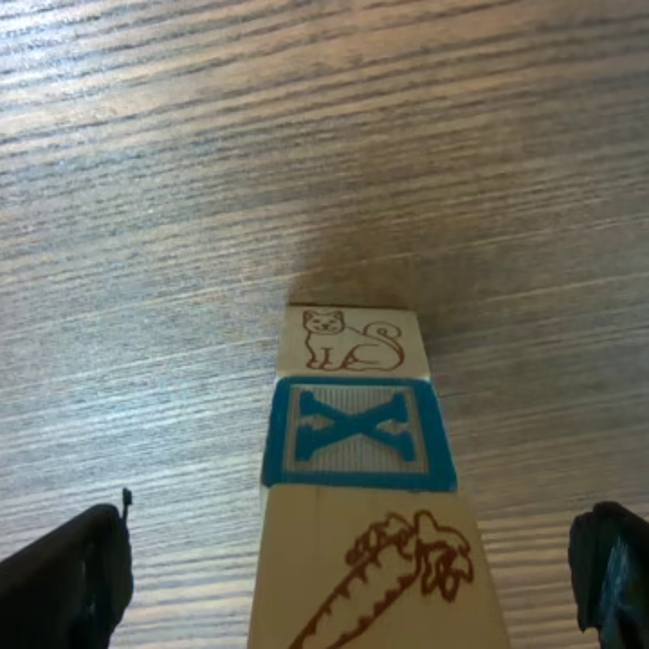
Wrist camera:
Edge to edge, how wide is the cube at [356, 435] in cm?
3.1 cm
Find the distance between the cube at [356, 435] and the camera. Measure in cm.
10.2 cm
